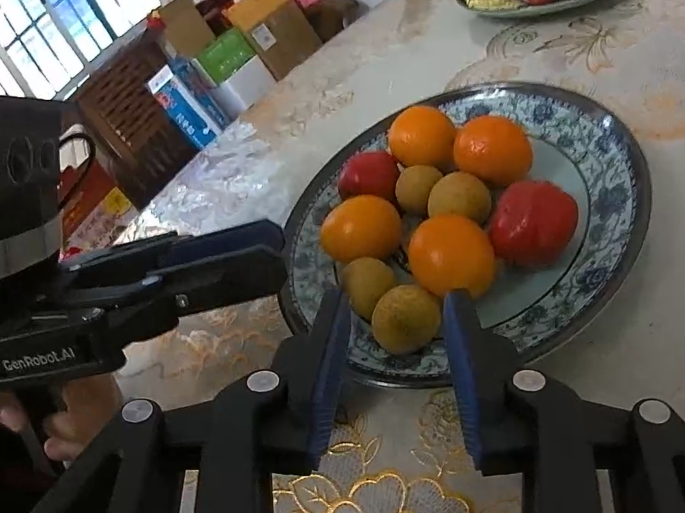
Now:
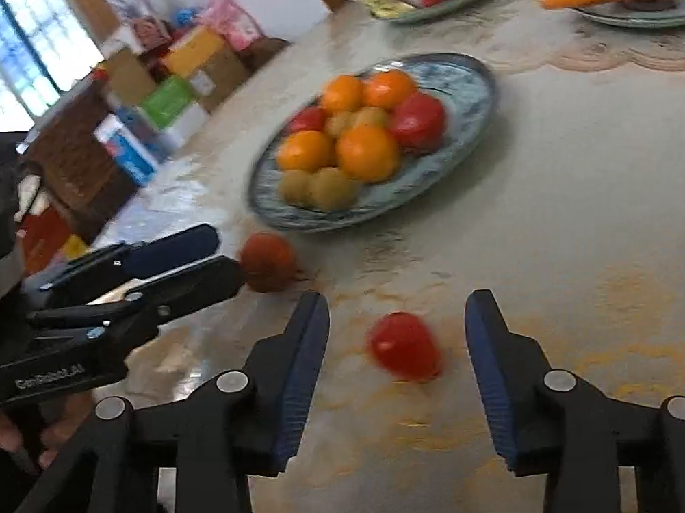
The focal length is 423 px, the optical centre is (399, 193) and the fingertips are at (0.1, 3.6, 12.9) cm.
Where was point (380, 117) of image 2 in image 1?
[476, 196]
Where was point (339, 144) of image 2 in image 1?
[411, 237]
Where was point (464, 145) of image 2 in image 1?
[601, 275]
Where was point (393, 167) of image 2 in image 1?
[490, 289]
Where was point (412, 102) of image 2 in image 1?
[526, 190]
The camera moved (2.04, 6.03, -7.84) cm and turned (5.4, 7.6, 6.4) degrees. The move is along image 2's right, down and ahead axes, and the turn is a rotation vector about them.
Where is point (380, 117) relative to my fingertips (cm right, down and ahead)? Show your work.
Match in image 1: (476, 196)
Lens distortion: small
With the camera's turn undone = (476, 196) rotated by (-5.4, -7.6, -6.4) degrees = (421, 230)
Disparity in y = 230 - 117 = 113 px
Pixels from centre = 230 - 193 = 37 px
Depth = (focal length * move down - pixels from centre * move ahead) / disparity = (423 * 6.03 - 37 * (-7.84)) / 113 = (2550.69 - (-290.08)) / 113 = 2840.77 / 113 = 25.1 cm
Right of the camera = (x - centre x) * depth / focal length = (380 - 399) * 25.1 / 423 = -1.1 cm
Down from the camera = (y - centre y) * depth / focal length = (117 - 193) * 25.1 / 423 = -4.5 cm
From the fingertips = (right, down, depth) - fingertips = (-1.1, -4.5, 25.1) - (0.1, 3.6, 12.9) = (-1.2, -8.1, 12.2) cm
Between the fingers? no
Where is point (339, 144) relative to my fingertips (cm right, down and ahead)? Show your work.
Match in image 1: (411, 237)
Lens distortion: small
With the camera's turn undone = (411, 237) rotated by (-5.4, -7.6, -6.4) degrees = (362, 280)
Disparity in y = 280 - 144 = 136 px
Pixels from centre = 280 - 193 = 87 px
Depth = (focal length * move down - pixels from centre * move ahead) / disparity = (423 * 6.03 - 87 * (-7.84)) / 136 = (2550.69 - (-682.08)) / 136 = 3232.77 / 136 = 23.8 cm
Right of the camera = (x - centre x) * depth / focal length = (339 - 399) * 23.8 / 423 = -3.4 cm
Down from the camera = (y - centre y) * depth / focal length = (144 - 193) * 23.8 / 423 = -2.8 cm
From the fingertips = (right, down, depth) - fingertips = (-3.4, -2.8, 23.8) - (0.1, 3.6, 12.9) = (-3.5, -6.4, 10.9) cm
Between the fingers? no
